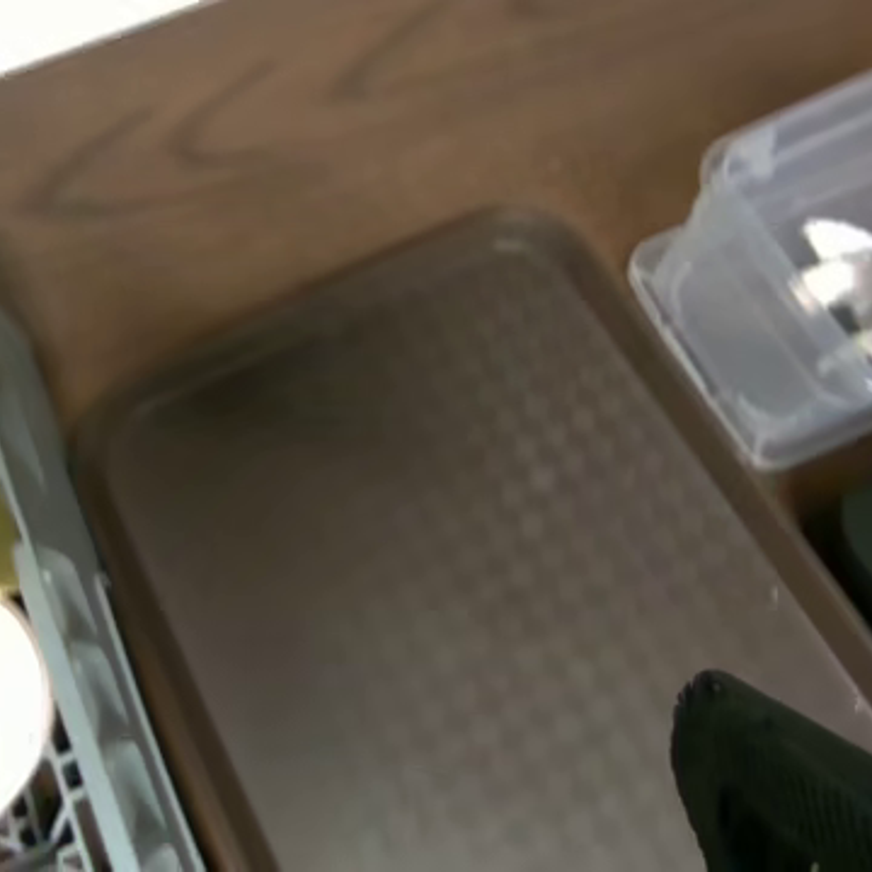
**Report fingertip-to-brown tray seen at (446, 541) range.
1. 7.3 centimeters 2. 30.3 centimeters 3. 14.8 centimeters**
2. 30.3 centimeters

